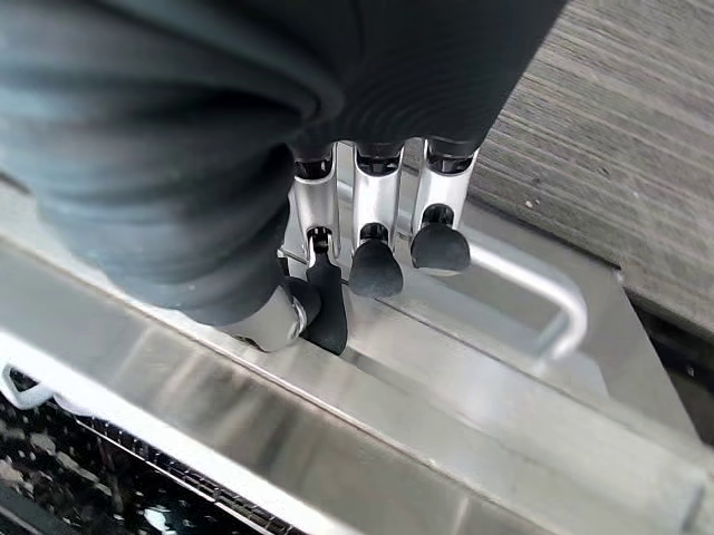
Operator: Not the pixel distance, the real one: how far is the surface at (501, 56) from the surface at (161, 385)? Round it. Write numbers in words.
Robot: Eleven centimetres.
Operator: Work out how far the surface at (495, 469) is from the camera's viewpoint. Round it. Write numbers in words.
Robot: Eleven centimetres.
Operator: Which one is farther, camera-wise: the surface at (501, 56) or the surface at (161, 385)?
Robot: The surface at (161, 385).
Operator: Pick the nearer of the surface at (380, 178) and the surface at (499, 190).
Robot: The surface at (380, 178).
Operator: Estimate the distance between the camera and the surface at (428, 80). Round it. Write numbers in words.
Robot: Seven centimetres.
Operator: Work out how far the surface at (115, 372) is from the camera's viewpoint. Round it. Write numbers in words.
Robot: Ten centimetres.
